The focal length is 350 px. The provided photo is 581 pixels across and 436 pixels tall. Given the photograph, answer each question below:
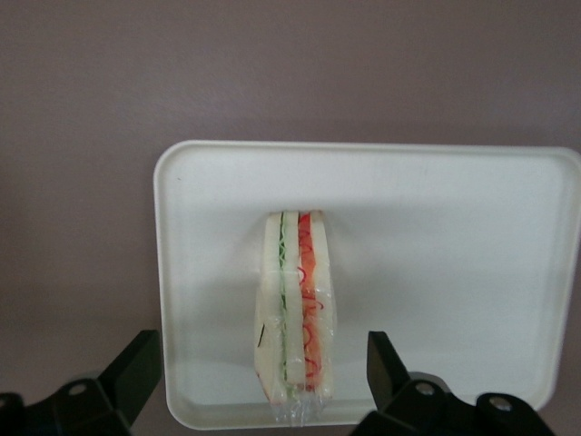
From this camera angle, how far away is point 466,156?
12.20 inches

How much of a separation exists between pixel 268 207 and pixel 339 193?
6.4 centimetres

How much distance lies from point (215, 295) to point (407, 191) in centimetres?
19.4

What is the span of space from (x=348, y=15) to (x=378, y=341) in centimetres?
25.9

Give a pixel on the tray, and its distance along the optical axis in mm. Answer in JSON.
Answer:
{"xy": [436, 235], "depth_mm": 321}

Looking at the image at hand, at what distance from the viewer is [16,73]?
10.75 inches

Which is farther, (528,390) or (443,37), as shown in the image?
(528,390)

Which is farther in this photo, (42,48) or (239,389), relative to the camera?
(239,389)

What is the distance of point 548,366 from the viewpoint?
35.5cm

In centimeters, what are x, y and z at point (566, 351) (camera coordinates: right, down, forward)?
(27.6, 13.0, 35.4)

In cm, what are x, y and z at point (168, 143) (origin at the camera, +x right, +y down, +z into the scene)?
(-10.3, -6.6, 29.0)

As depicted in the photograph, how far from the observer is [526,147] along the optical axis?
0.312 metres

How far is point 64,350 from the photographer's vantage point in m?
0.316

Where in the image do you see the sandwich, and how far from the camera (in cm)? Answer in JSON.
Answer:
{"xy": [296, 308], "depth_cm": 23.9}

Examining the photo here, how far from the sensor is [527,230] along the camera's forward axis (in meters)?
0.327

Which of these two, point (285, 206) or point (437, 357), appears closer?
point (285, 206)

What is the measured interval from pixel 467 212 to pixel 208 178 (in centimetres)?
23.2

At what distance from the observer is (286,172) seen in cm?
30.0

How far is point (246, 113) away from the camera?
29.1cm
